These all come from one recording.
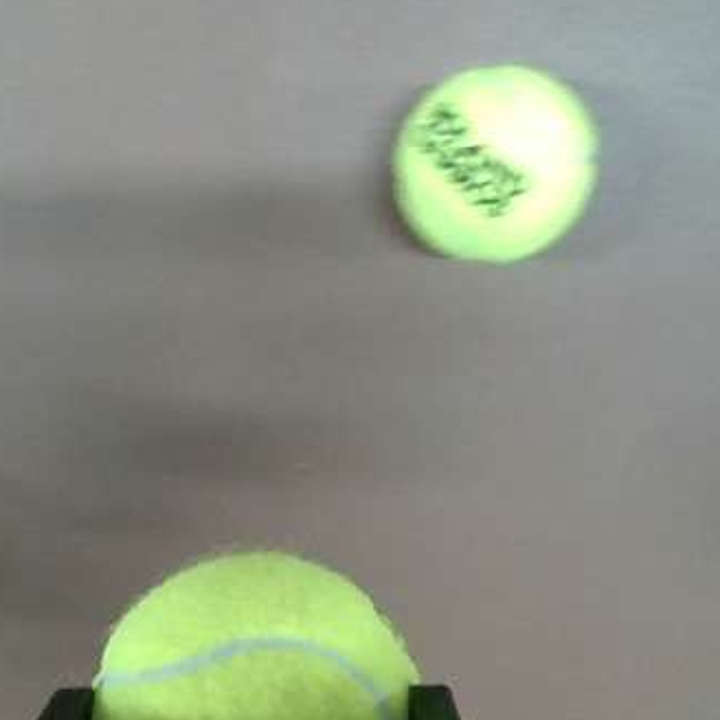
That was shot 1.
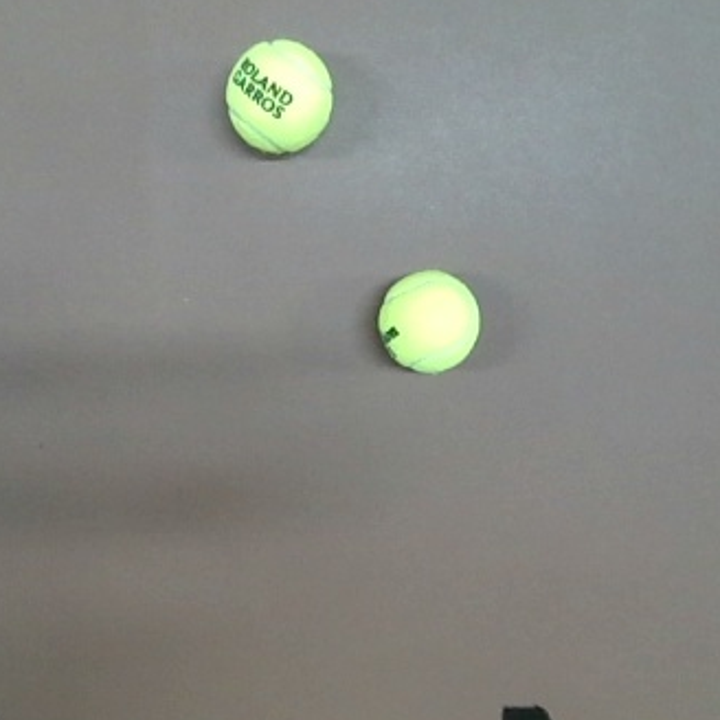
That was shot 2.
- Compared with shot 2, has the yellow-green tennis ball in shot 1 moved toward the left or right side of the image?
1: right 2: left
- 1
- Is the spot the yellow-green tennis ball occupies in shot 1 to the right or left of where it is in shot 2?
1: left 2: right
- 2
